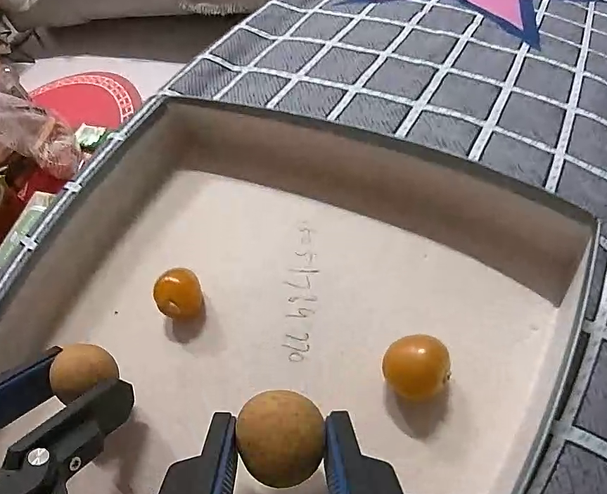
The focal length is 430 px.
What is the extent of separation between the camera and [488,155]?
0.629ft

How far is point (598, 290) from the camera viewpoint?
0.146 metres

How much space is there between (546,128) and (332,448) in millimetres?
194

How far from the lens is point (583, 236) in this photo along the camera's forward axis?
13.0 centimetres

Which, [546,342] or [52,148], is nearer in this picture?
[546,342]

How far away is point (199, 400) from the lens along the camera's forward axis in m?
0.151

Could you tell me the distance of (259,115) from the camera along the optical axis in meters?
0.194

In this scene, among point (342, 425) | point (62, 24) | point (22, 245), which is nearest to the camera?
point (342, 425)

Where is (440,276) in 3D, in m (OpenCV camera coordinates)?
(0.053, 0.010, 0.160)

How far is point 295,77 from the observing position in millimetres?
254

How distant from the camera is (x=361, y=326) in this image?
0.155m

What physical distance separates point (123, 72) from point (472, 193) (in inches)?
65.97

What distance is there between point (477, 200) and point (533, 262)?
1.26 inches

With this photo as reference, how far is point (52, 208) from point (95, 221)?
0.056 meters

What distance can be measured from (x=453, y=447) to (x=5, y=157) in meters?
0.715

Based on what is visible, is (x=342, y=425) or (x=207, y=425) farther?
(x=207, y=425)

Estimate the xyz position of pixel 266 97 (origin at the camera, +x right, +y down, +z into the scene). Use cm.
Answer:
(-2.1, -9.0, 24.8)

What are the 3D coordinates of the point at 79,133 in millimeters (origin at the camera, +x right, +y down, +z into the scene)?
(-358, -198, 624)

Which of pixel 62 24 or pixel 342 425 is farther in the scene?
pixel 62 24

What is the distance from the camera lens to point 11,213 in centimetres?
49.1

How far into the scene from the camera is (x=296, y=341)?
15.7 centimetres

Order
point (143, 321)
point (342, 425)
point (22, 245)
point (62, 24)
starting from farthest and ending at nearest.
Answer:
point (62, 24) > point (22, 245) > point (143, 321) > point (342, 425)

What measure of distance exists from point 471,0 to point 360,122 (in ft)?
0.581
